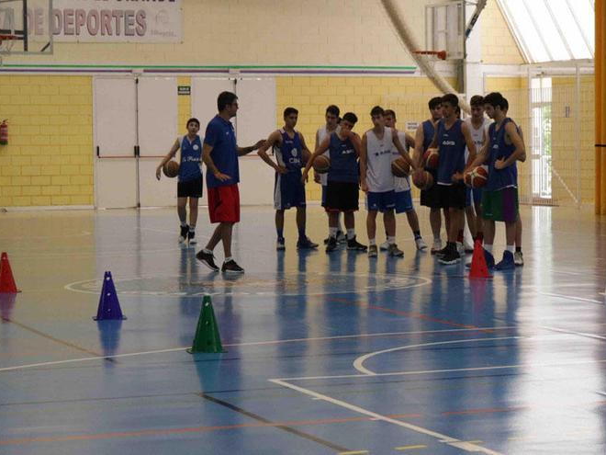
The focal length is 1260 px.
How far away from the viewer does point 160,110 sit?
97.9 feet

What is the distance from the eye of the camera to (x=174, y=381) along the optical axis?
737cm

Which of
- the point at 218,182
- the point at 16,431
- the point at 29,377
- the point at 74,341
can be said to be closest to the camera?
the point at 16,431

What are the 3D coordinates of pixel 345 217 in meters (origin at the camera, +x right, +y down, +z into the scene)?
(0.58, -0.14, 17.04)

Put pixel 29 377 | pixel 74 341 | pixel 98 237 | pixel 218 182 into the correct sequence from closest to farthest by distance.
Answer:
pixel 29 377, pixel 74 341, pixel 218 182, pixel 98 237

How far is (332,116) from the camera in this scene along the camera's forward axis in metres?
16.7

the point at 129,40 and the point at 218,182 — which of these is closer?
the point at 218,182

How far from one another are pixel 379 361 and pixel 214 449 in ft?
8.33

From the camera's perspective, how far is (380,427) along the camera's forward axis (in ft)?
19.8

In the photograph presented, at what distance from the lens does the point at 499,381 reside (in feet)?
23.9

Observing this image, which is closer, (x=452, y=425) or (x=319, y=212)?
(x=452, y=425)

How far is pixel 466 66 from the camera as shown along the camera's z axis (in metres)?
31.8

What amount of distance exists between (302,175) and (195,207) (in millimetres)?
2126

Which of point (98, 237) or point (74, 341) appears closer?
point (74, 341)

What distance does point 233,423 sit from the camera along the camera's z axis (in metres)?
6.19

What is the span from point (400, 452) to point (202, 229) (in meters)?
16.6

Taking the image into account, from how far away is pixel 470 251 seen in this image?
16450mm

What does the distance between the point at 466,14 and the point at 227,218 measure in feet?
64.1

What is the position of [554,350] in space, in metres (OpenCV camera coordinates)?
(1.68, 0.83, 8.39)

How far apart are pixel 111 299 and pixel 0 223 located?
14699 millimetres

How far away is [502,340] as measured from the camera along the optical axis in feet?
29.1

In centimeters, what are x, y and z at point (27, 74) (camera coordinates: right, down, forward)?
(-630, -348, 2880)

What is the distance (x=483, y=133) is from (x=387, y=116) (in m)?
1.86
